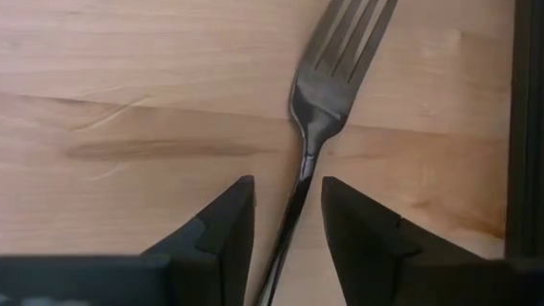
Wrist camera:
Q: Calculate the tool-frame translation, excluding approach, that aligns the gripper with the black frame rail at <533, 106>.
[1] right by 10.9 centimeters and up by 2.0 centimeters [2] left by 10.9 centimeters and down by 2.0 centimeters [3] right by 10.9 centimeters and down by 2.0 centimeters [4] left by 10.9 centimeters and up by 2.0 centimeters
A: 1
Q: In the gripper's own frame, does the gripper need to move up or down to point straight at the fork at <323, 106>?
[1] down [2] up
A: 2
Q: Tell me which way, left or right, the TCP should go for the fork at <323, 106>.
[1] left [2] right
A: 2
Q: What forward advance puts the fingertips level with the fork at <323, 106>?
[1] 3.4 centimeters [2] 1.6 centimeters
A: 2
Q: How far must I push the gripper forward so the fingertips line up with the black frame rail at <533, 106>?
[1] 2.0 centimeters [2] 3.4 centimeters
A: 2
